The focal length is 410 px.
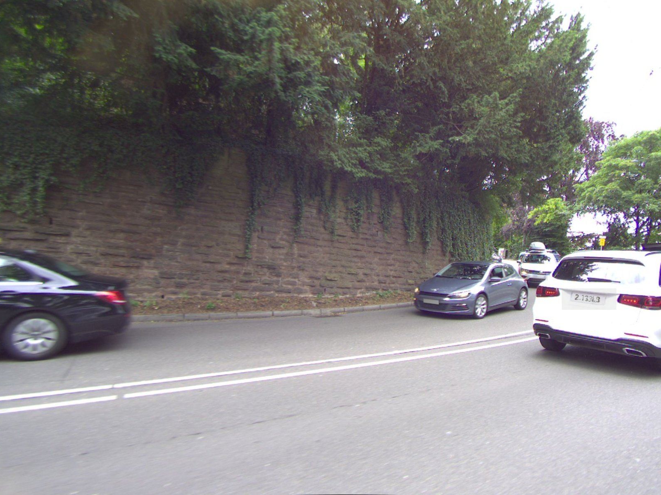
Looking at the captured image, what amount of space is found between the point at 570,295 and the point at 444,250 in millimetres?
10392

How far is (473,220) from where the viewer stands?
1806 centimetres

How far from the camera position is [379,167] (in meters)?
11.6

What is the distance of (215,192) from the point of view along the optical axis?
10140 millimetres

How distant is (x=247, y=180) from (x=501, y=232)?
163 ft

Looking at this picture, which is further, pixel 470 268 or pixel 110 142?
pixel 470 268

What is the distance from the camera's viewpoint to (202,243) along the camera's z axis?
391 inches

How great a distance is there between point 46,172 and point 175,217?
8.45 ft

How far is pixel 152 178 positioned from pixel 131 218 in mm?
986

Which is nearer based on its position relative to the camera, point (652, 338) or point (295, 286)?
point (652, 338)

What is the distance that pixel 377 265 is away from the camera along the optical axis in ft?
41.6

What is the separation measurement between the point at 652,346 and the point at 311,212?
8.20 m

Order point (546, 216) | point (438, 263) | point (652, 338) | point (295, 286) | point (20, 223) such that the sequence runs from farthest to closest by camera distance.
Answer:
point (546, 216)
point (438, 263)
point (295, 286)
point (20, 223)
point (652, 338)

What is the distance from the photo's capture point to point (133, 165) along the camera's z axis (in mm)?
9376

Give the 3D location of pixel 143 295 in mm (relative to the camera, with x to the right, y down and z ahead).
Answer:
(-2812, 690, 6256)

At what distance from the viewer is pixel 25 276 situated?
6915 mm

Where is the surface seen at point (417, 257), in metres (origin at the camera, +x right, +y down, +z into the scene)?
(3.02, 0.34, 14.01)

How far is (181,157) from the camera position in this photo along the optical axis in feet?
31.9

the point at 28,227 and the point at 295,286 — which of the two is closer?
the point at 28,227

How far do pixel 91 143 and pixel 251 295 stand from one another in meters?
4.74

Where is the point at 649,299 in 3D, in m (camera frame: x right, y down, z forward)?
(3.92, 0.61, 4.82)

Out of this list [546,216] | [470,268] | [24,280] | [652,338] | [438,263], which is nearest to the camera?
[652,338]

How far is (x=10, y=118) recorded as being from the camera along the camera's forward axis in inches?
336
